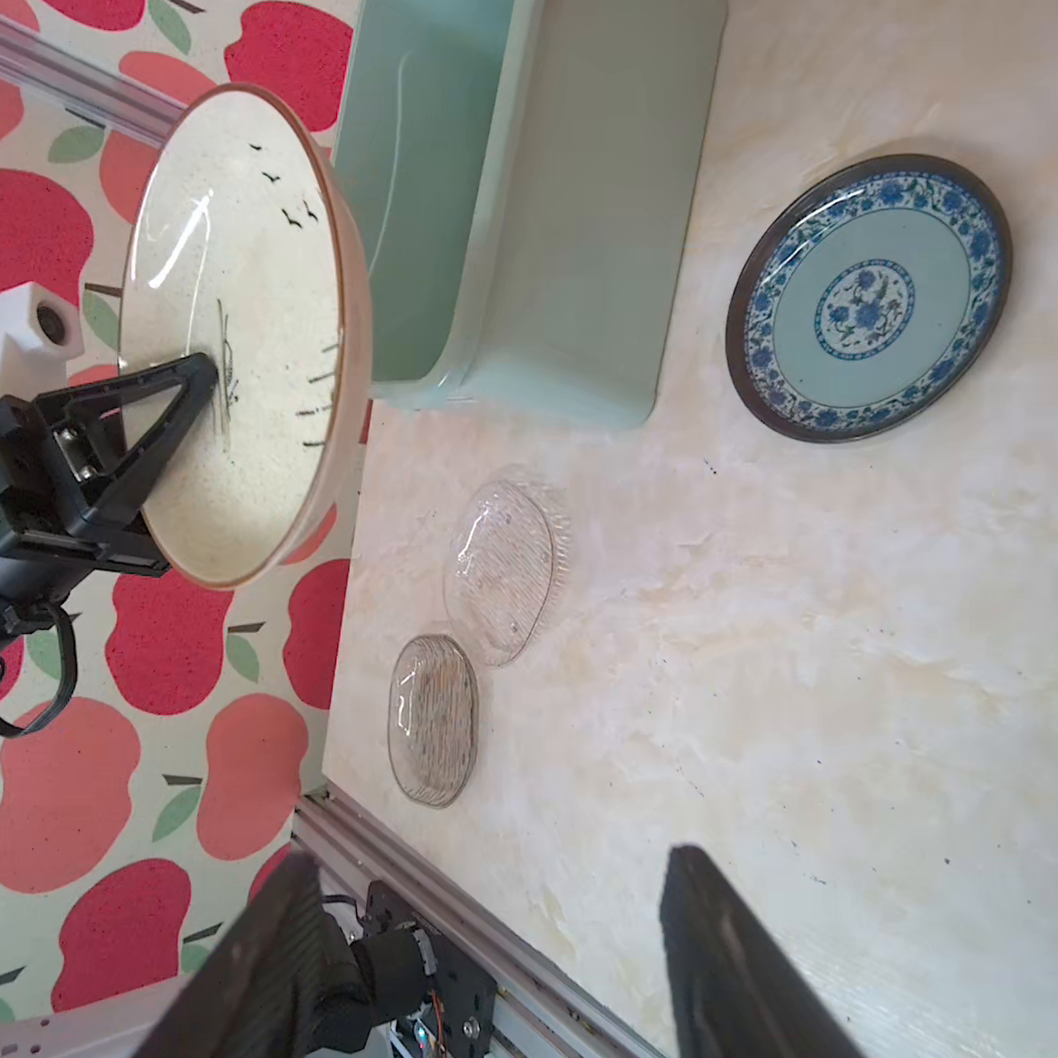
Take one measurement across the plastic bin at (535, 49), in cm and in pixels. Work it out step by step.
Actual span ≈ 29.0 cm
Edge pixels: (338, 132), (691, 193)
Span in the image = √((691 - 338)² + (193 - 132)²) = 358 px
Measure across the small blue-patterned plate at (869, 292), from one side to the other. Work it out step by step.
Actual span ≈ 14.2 cm
Edge pixels: (782, 213), (952, 382)
Span in the image = √((952 - 782)² + (382 - 213)²) = 240 px
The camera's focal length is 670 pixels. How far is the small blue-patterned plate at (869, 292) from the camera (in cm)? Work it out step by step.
Depth = focal length · actual span / span in the image = 670 · 14.2 / 240 = 39.6 cm
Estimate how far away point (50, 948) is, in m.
0.70
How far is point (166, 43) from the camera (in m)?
0.68
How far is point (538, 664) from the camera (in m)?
0.55
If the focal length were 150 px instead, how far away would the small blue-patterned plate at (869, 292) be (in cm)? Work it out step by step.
Depth = focal length · actual span / span in the image = 150 · 14.2 / 240 = 8.9 cm
